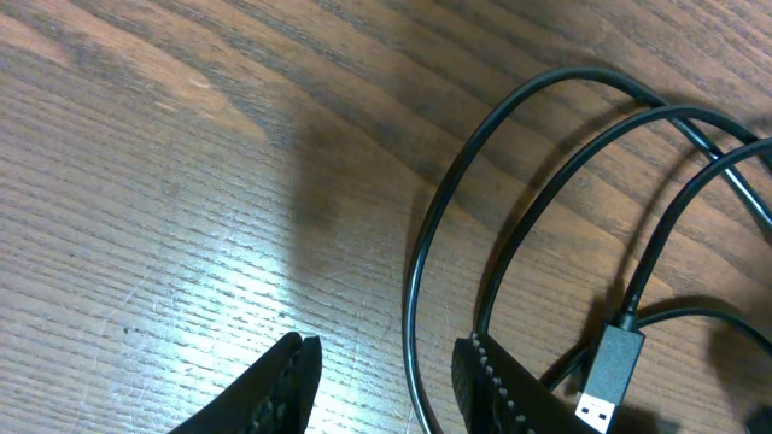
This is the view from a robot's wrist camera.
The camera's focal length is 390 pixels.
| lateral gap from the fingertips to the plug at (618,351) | 3.3 in to the right |
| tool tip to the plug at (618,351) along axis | 1.3 in |
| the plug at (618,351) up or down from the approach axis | down |
